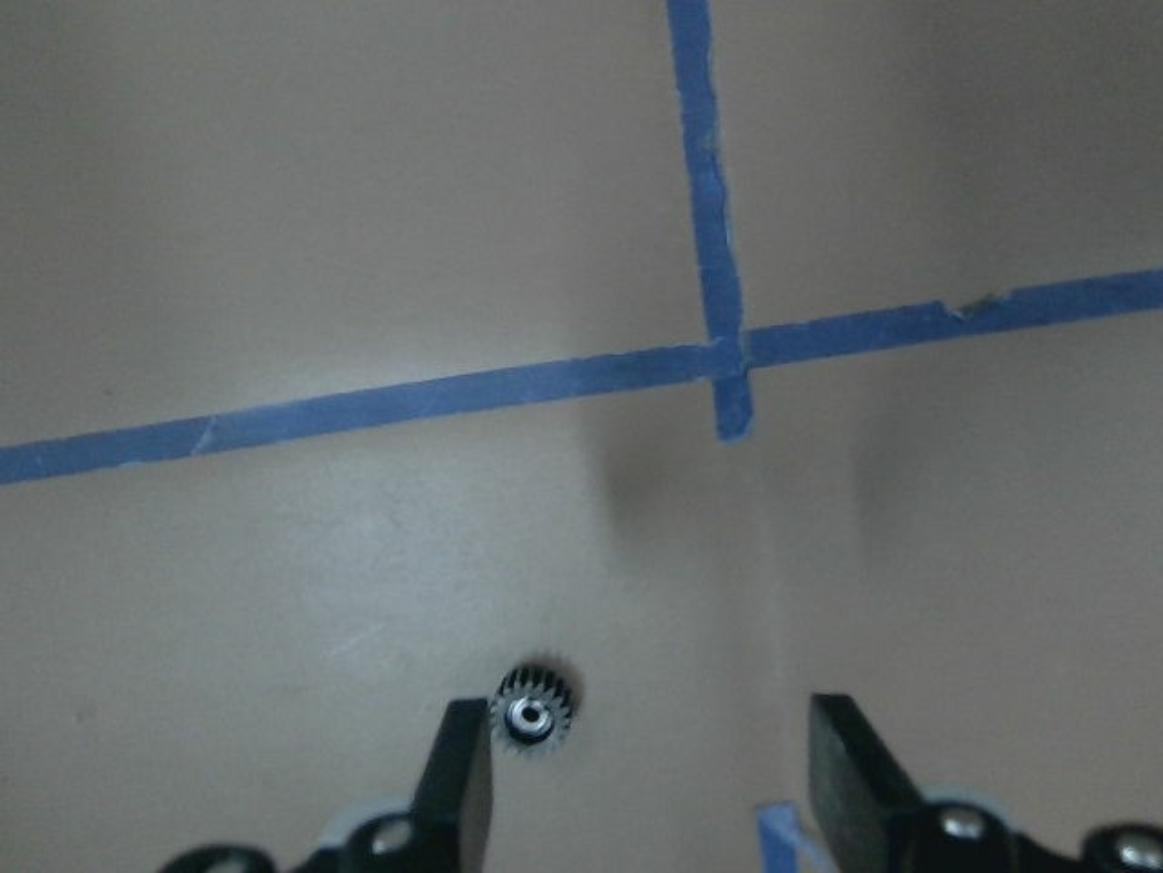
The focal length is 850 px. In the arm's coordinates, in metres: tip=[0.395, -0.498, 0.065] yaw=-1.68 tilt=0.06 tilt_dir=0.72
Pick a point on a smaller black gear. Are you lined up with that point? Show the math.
Smaller black gear: pixel (535, 699)
Spot straight below the gripper: (641, 632)
Error right in the image: about -0.028 m
Error up in the image: about -0.017 m
Image right, in the arm's axes = (cos(yaw), sin(yaw)) = (cos(-1.68), sin(-1.68)) = (-0.109, -0.994)
Image up, in the arm's axes = (-sin(yaw), cos(yaw)) = (0.994, -0.109)
Move = error right * image right + error up * image up = -0.028 * (-0.109, -0.994) + (-0.017) * (0.994, -0.109) = (-0.014, 0.030) m
New position = tip + move = (0.395, -0.498) + (-0.014, 0.030) = (0.381, -0.468) m
Distance to move = sqrt((-0.014)^2 + 0.030^2) = 0.033 m
Lined up (within 0.02 m)? 0.033 >= 0.02, so no
